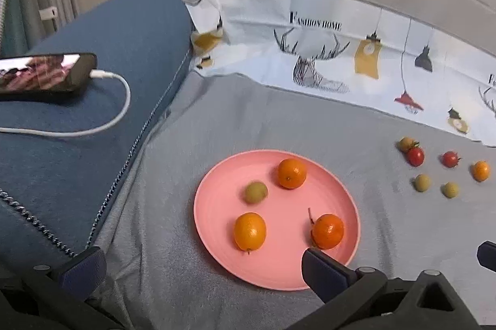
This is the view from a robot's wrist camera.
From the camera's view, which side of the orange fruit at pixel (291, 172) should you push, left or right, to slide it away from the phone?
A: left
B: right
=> A
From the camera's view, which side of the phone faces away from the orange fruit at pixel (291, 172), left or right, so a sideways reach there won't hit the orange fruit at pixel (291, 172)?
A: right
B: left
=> B
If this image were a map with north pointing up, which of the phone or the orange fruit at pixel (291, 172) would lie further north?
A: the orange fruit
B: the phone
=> B
